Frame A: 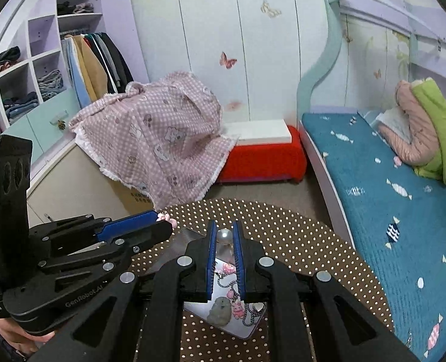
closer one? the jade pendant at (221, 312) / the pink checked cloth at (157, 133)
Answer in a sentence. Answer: Between the jade pendant at (221, 312) and the pink checked cloth at (157, 133), the one closer to the camera is the jade pendant.
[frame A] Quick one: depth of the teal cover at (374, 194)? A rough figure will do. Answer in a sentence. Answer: The teal cover at (374, 194) has a depth from the camera of 61 cm.
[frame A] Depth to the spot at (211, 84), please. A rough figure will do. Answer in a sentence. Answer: The range from the camera to the spot at (211, 84) is 125 cm.
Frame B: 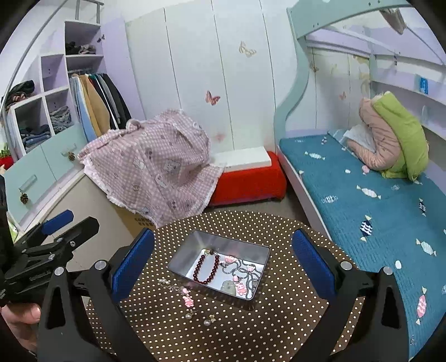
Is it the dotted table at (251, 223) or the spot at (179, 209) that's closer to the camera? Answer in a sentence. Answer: For the dotted table at (251, 223) versus the spot at (179, 209), closer to the camera is the dotted table at (251, 223).
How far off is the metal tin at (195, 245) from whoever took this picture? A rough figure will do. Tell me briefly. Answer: The depth of the metal tin at (195, 245) is 31 cm.
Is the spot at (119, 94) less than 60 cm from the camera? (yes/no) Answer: no
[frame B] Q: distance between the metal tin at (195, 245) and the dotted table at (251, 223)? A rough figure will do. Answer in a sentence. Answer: The metal tin at (195, 245) and the dotted table at (251, 223) are 14 cm apart.
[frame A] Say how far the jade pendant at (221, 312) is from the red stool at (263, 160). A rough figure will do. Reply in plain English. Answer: Straight-line distance, the jade pendant at (221, 312) to the red stool at (263, 160): 109 cm.
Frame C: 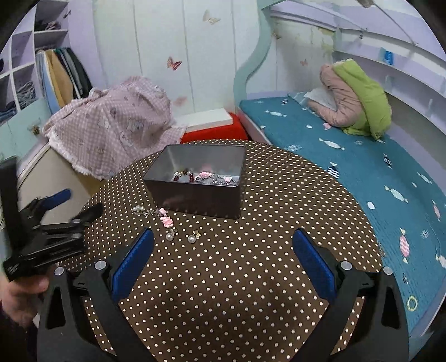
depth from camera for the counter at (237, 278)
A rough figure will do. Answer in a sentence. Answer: The range from the camera to the counter at (237, 278) is 18 cm.
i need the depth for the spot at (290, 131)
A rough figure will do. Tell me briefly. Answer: The depth at the spot at (290, 131) is 99 cm.
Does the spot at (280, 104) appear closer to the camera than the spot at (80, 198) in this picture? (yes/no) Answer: no
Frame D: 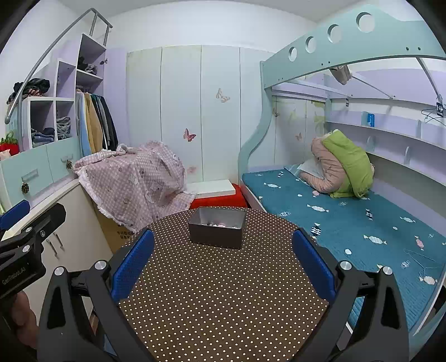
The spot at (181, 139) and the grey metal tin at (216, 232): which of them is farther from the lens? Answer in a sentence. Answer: Comparing the grey metal tin at (216, 232) and the spot at (181, 139), the more distant object is the spot at (181, 139).
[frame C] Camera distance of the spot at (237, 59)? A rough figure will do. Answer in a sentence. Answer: Relative to the camera, the spot at (237, 59) sits at a depth of 120 cm.
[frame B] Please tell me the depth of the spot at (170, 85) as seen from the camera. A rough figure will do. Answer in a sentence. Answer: The picture puts the spot at (170, 85) at a depth of 123 cm.
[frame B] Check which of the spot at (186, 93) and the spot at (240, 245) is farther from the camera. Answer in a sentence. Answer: In terms of distance to the camera, between the spot at (186, 93) and the spot at (240, 245) the larger belongs to the spot at (186, 93).
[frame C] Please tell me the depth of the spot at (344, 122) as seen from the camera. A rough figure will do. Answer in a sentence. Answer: The spot at (344, 122) has a depth from the camera of 92 cm.
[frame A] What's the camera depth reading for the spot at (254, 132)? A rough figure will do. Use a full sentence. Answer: The camera's distance to the spot at (254, 132) comes out to 124 cm.
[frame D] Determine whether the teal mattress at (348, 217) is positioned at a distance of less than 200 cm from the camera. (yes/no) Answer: yes
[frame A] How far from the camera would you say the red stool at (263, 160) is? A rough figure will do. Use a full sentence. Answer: The camera's distance to the red stool at (263, 160) comes out to 121 cm.
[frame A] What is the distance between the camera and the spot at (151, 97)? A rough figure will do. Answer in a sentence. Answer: The spot at (151, 97) lies at roughly 75 cm from the camera.
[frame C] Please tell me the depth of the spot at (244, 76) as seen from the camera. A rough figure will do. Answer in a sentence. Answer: The distance between the lens and the spot at (244, 76) is 129 cm.
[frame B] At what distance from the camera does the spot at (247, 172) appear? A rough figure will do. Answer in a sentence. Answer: The spot at (247, 172) lies at roughly 127 cm from the camera.
